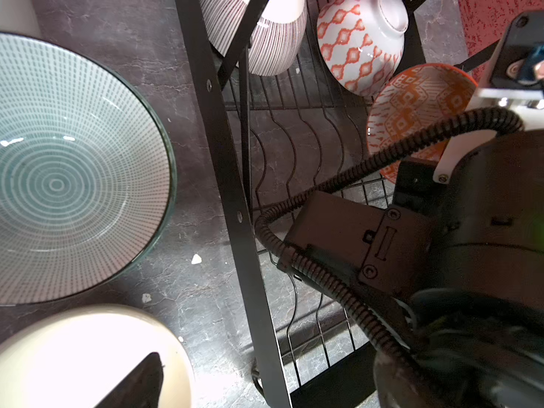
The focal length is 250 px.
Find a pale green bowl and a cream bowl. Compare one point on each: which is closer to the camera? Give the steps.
Pale green bowl: pixel (31, 166), depth ≈ 14.4 cm
Cream bowl: pixel (49, 377), depth ≈ 17.3 cm
Compare the depths: 14.4 < 17.3
Closer to the camera: pale green bowl
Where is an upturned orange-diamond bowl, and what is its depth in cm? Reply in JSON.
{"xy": [358, 45], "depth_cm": 26.0}
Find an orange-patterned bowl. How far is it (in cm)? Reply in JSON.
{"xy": [415, 107], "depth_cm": 27.3}
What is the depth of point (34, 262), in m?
0.131
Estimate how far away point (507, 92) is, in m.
0.134
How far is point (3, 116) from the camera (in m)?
0.129
